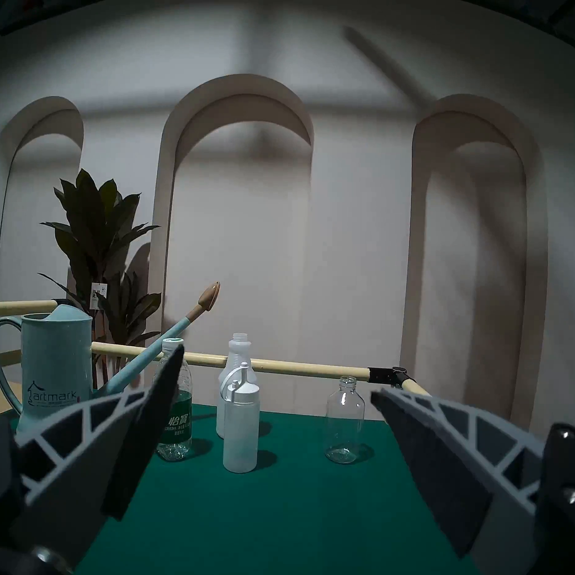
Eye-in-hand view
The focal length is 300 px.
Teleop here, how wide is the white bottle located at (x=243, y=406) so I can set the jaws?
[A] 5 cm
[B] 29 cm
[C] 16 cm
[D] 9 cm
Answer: [A]
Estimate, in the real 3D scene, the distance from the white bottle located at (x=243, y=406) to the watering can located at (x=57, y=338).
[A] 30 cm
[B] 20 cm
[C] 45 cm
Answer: [A]
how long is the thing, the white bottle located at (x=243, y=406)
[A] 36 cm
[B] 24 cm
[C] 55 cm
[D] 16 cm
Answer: [D]
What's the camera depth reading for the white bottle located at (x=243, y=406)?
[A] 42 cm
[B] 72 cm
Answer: [A]
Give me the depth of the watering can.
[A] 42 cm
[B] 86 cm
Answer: [A]
